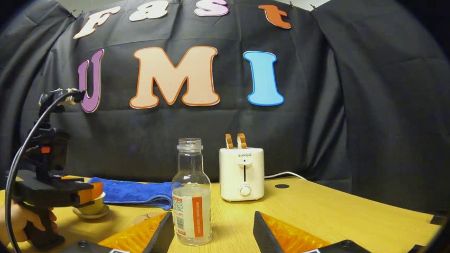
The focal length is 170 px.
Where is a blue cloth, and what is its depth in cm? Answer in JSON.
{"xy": [125, 192], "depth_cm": 46.1}
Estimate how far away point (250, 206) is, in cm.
45.9
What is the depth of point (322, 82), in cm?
71.0
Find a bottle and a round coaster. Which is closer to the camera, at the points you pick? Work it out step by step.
Bottle: pixel (191, 184), depth: about 25.6 cm
Round coaster: pixel (106, 208), depth: about 34.3 cm
Depths: 25.6 < 34.3
Closer to the camera: bottle
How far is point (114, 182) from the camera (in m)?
0.556
